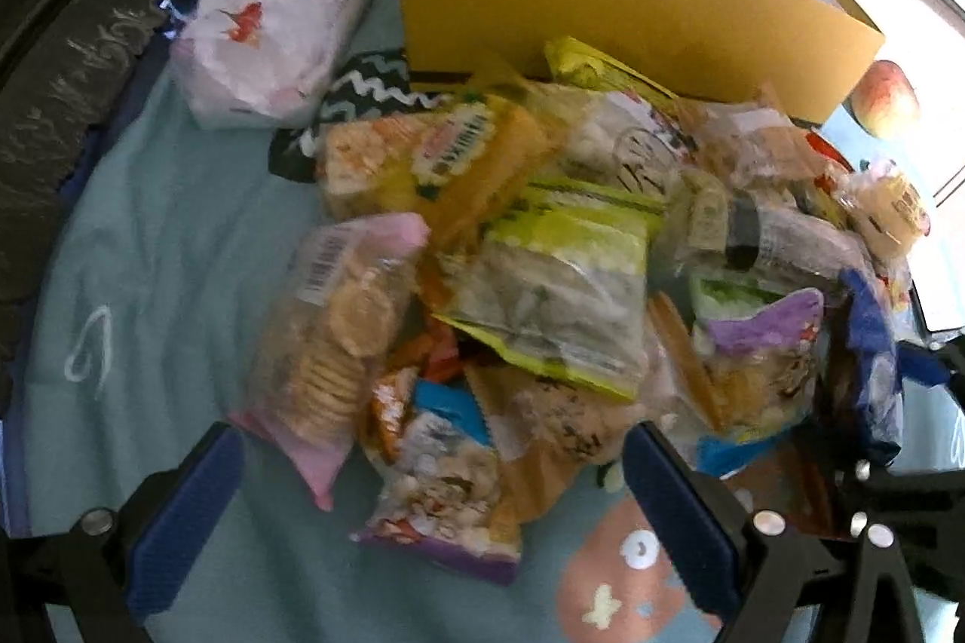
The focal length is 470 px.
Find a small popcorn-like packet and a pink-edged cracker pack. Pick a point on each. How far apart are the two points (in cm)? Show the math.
Small popcorn-like packet: pixel (447, 493), depth ≈ 16.2 cm
Pink-edged cracker pack: pixel (334, 335), depth ≈ 15.5 cm
Difference in the image plane ≈ 7.2 cm
Depth difference = 16.2 - 15.5 = 0.7 cm
Distance = sqrt(difference in the image plane^2 + depth difference^2) = sqrt(7.2^2 + 0.7^2) = 7.2 cm
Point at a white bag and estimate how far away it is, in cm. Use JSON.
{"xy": [274, 26], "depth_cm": 23.8}
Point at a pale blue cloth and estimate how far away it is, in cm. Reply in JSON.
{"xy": [168, 237], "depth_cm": 23.8}
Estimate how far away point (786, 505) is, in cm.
16.9
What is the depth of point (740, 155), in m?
0.194
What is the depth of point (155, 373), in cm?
20.5
